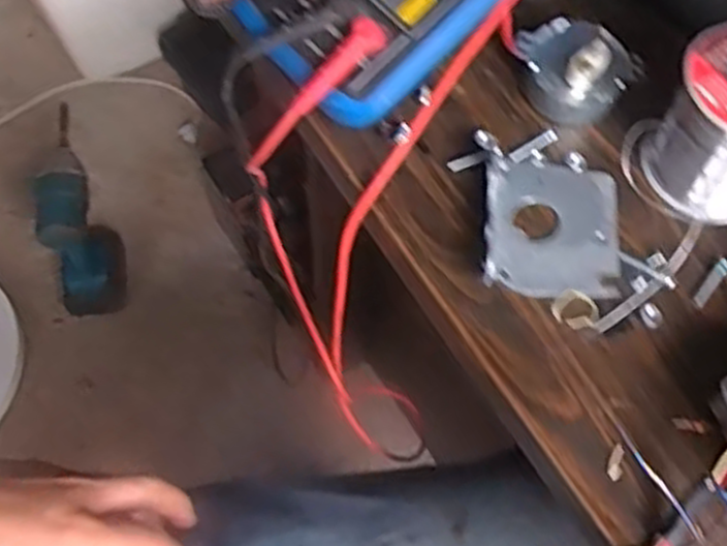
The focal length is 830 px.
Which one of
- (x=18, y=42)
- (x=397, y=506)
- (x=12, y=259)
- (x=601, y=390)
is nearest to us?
(x=601, y=390)

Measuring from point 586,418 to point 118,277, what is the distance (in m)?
0.975

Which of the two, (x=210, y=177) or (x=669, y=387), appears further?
(x=210, y=177)

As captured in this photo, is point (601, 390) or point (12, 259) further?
point (12, 259)

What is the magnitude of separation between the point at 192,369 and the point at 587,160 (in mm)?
867

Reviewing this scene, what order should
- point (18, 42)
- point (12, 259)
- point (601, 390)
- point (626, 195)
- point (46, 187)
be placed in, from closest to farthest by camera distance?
point (601, 390), point (626, 195), point (46, 187), point (12, 259), point (18, 42)

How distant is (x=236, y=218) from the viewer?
110.0 centimetres

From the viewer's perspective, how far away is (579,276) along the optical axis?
0.374m

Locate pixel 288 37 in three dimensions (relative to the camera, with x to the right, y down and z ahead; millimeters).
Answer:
(-35, -110, 384)

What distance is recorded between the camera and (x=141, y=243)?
4.093ft

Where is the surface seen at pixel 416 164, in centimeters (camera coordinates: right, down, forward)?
(2.6, -5.3, 40.0)

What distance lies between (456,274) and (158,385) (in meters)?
0.872

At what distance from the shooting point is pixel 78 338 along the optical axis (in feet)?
3.898

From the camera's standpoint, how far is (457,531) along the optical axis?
0.501 meters

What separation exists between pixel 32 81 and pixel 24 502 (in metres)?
1.109

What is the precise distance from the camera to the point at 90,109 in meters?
1.341

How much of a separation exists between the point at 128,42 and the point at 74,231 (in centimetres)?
44.6

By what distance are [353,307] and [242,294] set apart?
0.249 meters

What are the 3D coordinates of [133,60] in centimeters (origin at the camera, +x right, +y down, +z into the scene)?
(-37.4, -34.7, 134.8)

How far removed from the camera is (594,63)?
1.267 ft

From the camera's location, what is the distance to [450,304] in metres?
0.375

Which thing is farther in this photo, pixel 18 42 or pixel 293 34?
pixel 18 42

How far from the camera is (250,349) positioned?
46.28 inches
